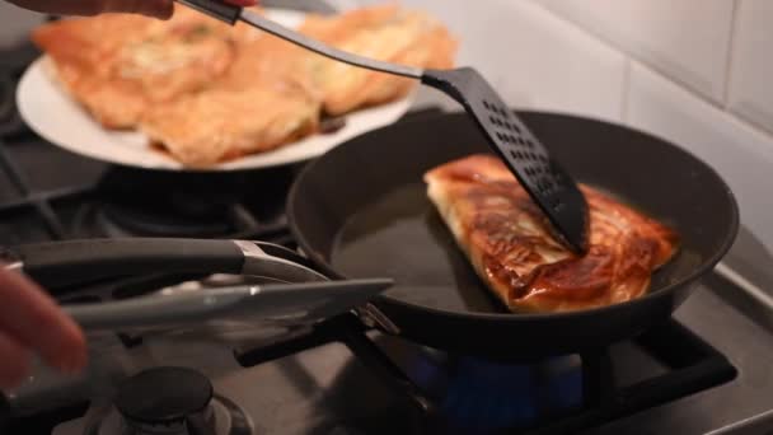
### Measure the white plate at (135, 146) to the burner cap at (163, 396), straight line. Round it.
approx 0.35 meters

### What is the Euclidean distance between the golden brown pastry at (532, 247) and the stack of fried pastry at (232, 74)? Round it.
It comes to 0.43 meters.

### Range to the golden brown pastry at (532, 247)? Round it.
Roughly 1.02 meters.

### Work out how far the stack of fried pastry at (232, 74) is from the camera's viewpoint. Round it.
It's 1.36 meters away.

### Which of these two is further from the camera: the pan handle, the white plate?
The white plate is the more distant one.

